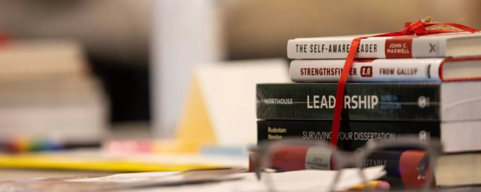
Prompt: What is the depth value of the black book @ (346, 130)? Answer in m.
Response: 1.276

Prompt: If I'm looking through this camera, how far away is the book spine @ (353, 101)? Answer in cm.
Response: 126.3

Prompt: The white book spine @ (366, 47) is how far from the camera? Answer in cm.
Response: 129.0

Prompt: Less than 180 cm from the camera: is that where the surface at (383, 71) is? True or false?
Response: True

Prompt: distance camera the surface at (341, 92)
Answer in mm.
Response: 1265

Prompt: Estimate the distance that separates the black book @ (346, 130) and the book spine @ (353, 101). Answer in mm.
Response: 38

